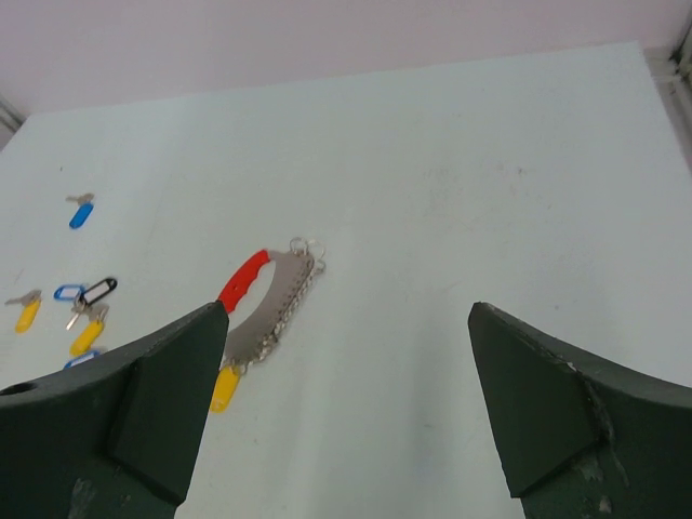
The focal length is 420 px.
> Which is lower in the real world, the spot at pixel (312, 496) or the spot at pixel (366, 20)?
spot at pixel (312, 496)
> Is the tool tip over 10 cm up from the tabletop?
Yes
